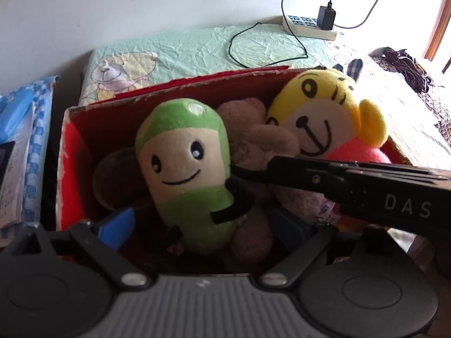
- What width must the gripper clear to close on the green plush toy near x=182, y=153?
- about 2.6 inches
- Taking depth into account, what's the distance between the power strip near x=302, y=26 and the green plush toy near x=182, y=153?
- about 23.7 inches
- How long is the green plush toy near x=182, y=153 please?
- about 4.9 inches
